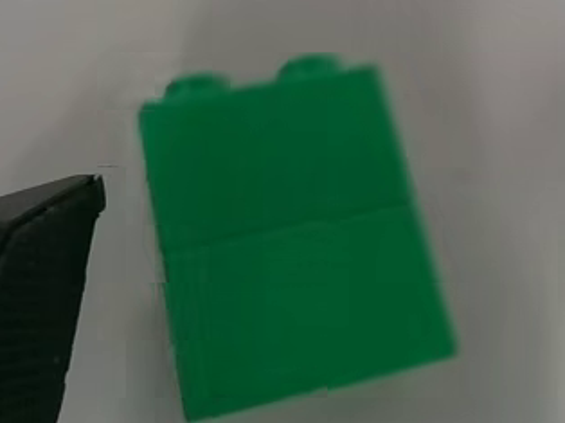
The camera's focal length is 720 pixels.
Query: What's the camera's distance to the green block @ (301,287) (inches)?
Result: 3.6 inches
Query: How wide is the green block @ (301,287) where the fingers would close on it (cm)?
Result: 3.4 centimeters
